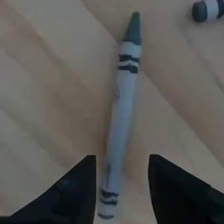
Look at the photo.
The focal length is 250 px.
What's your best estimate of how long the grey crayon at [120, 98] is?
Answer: 9.5 cm
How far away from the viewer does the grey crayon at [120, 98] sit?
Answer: 10.9 cm
